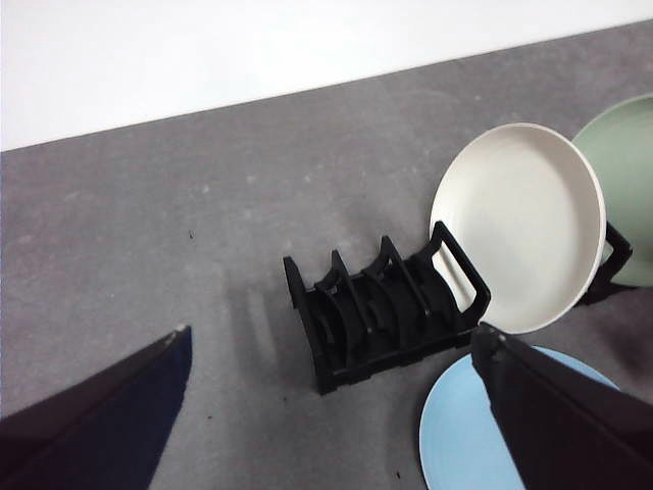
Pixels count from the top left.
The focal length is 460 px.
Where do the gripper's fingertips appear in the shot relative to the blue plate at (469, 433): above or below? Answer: Above
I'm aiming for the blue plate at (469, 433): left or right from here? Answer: right
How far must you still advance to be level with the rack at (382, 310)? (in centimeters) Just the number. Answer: 32.7
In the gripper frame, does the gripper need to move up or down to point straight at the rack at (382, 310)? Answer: down
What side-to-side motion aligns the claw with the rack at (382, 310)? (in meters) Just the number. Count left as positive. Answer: -0.051
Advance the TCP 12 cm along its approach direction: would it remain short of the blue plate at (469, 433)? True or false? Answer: True
